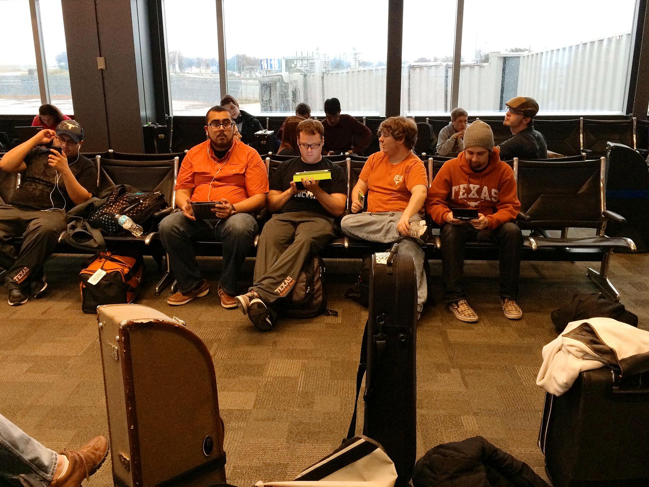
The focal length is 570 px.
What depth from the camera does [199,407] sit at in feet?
5.44

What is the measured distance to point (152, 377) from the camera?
60.4 inches

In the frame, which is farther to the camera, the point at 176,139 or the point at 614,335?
the point at 176,139

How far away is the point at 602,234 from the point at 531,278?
56 centimetres

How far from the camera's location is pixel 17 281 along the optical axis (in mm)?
3720

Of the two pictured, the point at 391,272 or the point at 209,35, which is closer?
the point at 391,272

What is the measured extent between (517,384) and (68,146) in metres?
3.28

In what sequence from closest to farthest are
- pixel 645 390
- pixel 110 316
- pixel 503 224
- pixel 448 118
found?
1. pixel 110 316
2. pixel 645 390
3. pixel 503 224
4. pixel 448 118

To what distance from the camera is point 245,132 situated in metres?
6.61

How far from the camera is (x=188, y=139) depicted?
7.93 m

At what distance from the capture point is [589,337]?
1.89 metres

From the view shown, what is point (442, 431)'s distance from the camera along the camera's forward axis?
7.54 ft

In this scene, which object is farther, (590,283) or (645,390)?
(590,283)

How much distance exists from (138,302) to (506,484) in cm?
263

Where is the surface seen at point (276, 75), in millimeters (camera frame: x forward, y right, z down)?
(8122, -681, -2394)

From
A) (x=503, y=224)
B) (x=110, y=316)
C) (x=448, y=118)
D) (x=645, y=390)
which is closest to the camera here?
(x=110, y=316)

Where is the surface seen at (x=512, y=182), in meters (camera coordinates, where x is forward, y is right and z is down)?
(3.58, 1.18, -0.38)

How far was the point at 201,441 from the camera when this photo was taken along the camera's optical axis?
1.69 m

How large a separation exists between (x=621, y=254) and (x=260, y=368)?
11.1 feet

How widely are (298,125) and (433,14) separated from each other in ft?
15.7

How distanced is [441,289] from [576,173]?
1.23 meters

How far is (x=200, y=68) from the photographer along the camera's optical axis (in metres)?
8.02

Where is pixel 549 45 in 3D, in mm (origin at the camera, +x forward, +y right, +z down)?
(7845, 3083, -2718)
